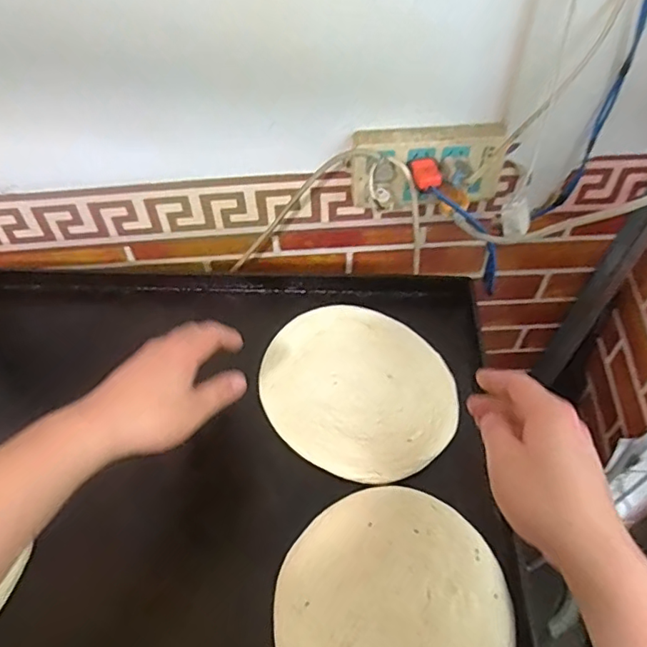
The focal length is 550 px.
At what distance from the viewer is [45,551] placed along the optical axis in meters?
0.498

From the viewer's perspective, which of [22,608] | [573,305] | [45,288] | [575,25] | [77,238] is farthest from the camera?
[573,305]

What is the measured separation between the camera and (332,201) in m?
0.766

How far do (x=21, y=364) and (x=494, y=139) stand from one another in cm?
64.2

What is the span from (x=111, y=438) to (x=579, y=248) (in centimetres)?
74.4

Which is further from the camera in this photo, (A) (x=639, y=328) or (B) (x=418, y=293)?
(A) (x=639, y=328)

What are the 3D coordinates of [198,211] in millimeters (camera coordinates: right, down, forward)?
(-172, -155, 764)

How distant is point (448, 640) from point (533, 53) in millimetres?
586

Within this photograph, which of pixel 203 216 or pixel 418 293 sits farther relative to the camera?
pixel 203 216

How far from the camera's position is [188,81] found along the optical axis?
2.384ft

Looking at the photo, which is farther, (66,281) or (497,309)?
(497,309)

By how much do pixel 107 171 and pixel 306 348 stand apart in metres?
0.394

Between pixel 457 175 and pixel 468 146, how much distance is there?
4.3 centimetres

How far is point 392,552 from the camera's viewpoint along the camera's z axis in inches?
18.76

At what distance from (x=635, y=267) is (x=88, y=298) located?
0.808 metres

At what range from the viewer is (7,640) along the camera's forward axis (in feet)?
1.505

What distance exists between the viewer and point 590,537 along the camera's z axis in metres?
0.308

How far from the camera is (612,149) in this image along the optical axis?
0.777 meters

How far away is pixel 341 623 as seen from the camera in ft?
1.456

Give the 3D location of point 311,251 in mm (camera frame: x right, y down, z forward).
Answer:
(-18, -110, 835)

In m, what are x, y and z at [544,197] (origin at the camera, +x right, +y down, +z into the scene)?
(0.310, -0.177, 0.773)

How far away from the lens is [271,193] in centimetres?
74.8

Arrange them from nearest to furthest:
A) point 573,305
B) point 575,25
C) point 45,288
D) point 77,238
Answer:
point 575,25 → point 45,288 → point 77,238 → point 573,305
